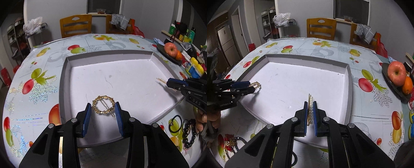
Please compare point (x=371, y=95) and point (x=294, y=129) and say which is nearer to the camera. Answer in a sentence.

From the camera's viewpoint, the closer of point (x=371, y=95) and point (x=294, y=129) is point (x=294, y=129).

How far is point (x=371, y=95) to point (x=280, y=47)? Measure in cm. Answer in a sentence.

The vector from point (x=371, y=95) to point (x=280, y=47) has a length of 45.6 centimeters.

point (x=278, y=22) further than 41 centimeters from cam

yep

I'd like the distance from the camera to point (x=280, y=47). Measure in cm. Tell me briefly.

The depth of point (x=280, y=47) is 38.2 centimeters.

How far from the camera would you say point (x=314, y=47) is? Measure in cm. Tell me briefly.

The photo places point (x=314, y=47) at a depth of 35.9 centimeters.

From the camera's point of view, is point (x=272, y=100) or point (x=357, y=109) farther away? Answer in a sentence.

As for point (x=357, y=109) and point (x=272, y=100), the farther away is point (x=272, y=100).

